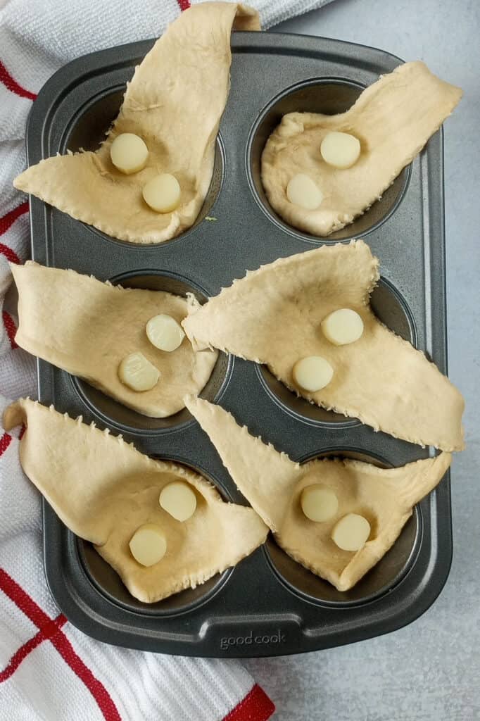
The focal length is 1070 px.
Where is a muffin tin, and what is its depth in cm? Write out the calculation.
Position in the image: (234, 383)
Edges: (234, 36), (264, 651)
Span in the image = √((264 − 234)² + (651 − 36)²) = 616 px
Actual span ≈ 27.1 cm
Depth = focal length × actual span ÷ span in the image = 1070 × 27.1 ÷ 616 = 47.1 cm
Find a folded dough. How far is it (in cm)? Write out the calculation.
Position in the image: (357, 366)
Edges: (234, 281), (461, 427)
Span in the image = √((461 − 234)² + (427 − 281)²) = 270 px
Actual span ≈ 11.8 cm
Depth = focal length × actual span ÷ span in the image = 1070 × 11.8 ÷ 270 = 46.8 cm
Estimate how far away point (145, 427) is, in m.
0.47
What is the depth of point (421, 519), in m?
0.48
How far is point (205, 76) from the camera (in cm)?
46.2
